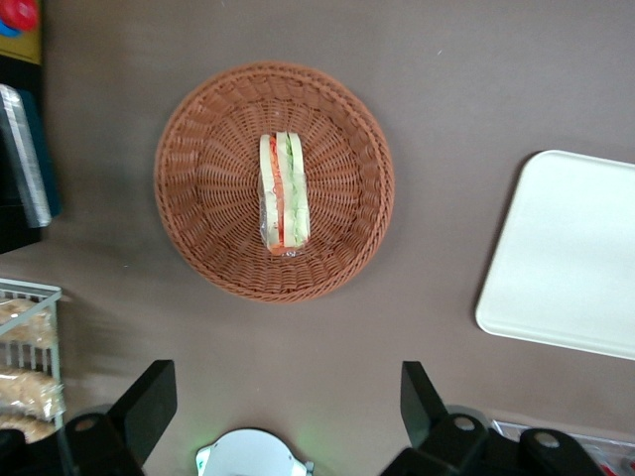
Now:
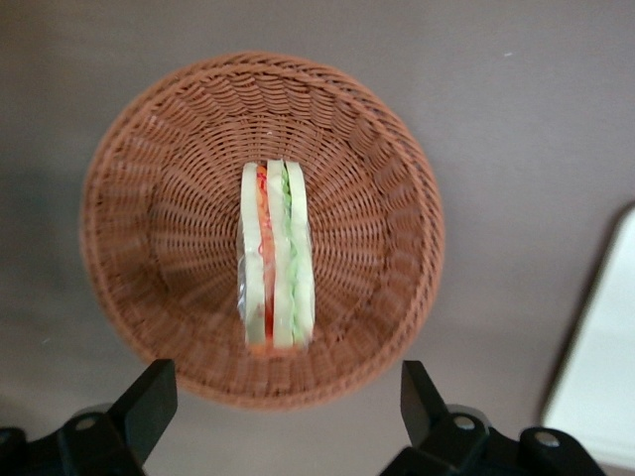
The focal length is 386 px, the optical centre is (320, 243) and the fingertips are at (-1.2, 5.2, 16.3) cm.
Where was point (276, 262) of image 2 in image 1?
[284, 197]
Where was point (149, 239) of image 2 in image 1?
[196, 190]
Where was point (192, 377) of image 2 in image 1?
[231, 281]
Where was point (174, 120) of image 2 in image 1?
[212, 107]
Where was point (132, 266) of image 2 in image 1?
[187, 208]
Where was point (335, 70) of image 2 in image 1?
[319, 72]
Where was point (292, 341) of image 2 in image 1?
[295, 243]
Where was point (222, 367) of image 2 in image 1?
[250, 275]
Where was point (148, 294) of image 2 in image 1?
[198, 227]
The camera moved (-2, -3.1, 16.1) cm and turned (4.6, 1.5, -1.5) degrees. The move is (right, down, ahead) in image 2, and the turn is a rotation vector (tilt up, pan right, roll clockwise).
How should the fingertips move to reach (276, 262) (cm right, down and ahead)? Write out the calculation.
Same point in image 1: (284, 197)
Lens distortion: small
Corrected for the turn = (284, 197) rotated by (-4.6, -1.5, 1.5) degrees = (275, 227)
Parallax in y = 227 − 262 = -35 px
Pixels from centre = 227 − 243 = -16 px
Depth = (focal length × move down − pixels from centre × move ahead) / parallax = (386 × (-3.1) − (-16) × 16.1) / (-35) = (-1196.6 − (-257.6)) / (-35) = -939 / (-35) = 26.8 cm
Right of the camera = (x − centre x) × depth / focal length = (276 − 320) × 26.8 / 386 = -3.1 cm
Down from the camera = (y − centre y) × depth / focal length = (262 − 243) × 26.8 / 386 = 1.3 cm
From the fingertips = (right, down, depth) − fingertips = (-3.1, 1.3, 26.8) − (-1.2, 5.2, 16.3) = (-1.9, -3.9, 10.5) cm
Would closing now pinch that exact spot? no
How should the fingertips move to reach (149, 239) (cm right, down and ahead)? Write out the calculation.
Same point in image 1: (196, 190)
Lens distortion: small
Corrected for the turn = (196, 190) rotated by (-4.6, -1.5, 1.5) degrees = (187, 218)
Parallax in x = 187 − 149 = 38 px
Pixels from centre = 187 − 320 = -133 px
Depth = (focal length × move right − pixels from centre × move ahead) / parallax = (386 × (-2) − (-133) × 16.1) / 38 = (-772 − (-2141.3)) / 38 = 1369.3 / 38 = 36.0 cm
Right of the camera = (x − centre x) × depth / focal length = (149 − 320) × 36.0 / 386 = -15.9 cm
Down from the camera = (y − centre y) × depth / focal length = (239 − 243) × 36.0 / 386 = -0.4 cm
From the fingertips = (right, down, depth) − fingertips = (-15.9, -0.4, 36.0) − (-1.2, 5.2, 16.3) = (-14.7, -5.6, 19.7) cm
Would closing now pinch that exact spot? no
